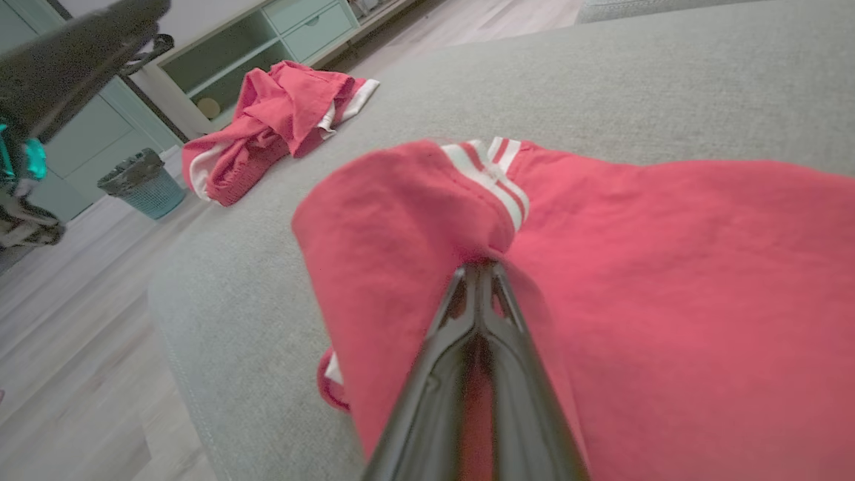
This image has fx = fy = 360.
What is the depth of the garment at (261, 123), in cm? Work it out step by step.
Real size ≈ 19.5 cm
Edges: (186, 180), (333, 71)
Size in pixels = sqrt((333 - 186)^2 + (180 - 71)^2) = 183 px
Distance = focal length * real size / size in pixels = 360 * 19.5 / 183 = 38.4 cm
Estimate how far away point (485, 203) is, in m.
0.11
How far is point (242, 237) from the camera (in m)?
0.32
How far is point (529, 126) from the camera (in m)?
0.24
